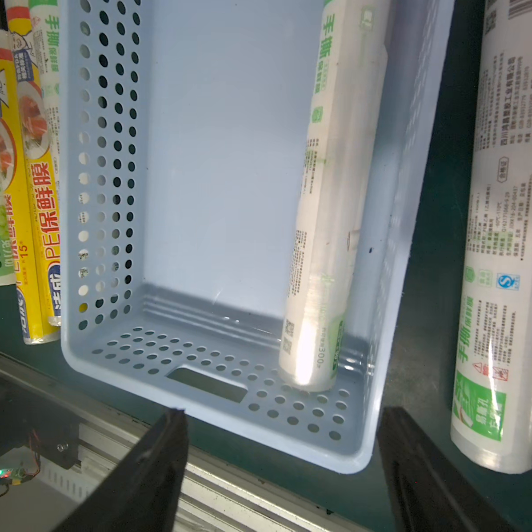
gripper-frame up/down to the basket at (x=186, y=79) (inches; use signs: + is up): 4.0
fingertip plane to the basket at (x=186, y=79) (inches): 9.9
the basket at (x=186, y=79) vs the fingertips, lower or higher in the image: higher
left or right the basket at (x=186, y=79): left
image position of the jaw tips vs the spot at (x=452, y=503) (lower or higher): higher
